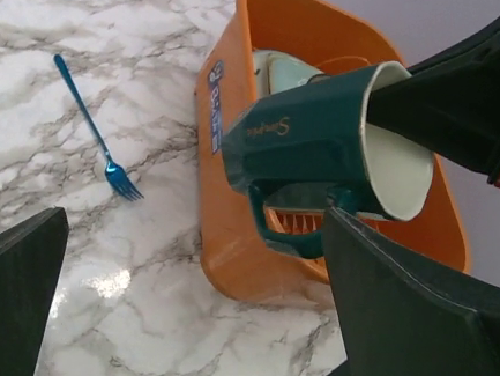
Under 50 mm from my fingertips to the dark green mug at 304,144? No.
